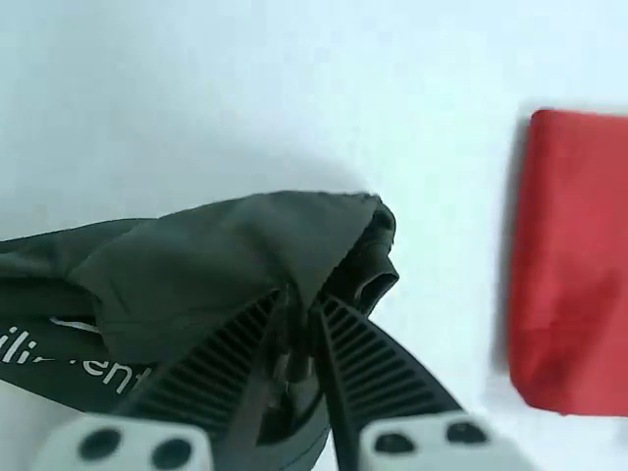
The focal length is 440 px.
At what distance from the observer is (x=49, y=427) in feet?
0.770

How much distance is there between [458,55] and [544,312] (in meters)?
0.131

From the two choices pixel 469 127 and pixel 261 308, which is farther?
pixel 469 127

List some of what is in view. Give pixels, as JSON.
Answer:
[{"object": "black shirt", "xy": [216, 255]}]

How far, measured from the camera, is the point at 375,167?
22.4cm

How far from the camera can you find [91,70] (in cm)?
22.3

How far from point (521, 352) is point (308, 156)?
142 millimetres

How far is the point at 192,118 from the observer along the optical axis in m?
0.224

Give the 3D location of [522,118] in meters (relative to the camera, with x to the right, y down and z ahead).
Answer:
(0.099, -0.059, 0.221)

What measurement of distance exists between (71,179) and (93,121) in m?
0.032

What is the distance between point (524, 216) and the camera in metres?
0.216

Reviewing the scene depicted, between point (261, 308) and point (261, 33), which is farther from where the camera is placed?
point (261, 33)

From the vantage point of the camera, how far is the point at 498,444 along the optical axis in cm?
7.2

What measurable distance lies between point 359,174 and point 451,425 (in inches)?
6.37

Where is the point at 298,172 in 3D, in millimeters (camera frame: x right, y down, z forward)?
(-13, -33, 225)

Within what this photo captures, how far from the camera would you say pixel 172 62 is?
22.2 centimetres

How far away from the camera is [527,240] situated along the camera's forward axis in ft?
0.700

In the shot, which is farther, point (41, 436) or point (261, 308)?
point (41, 436)
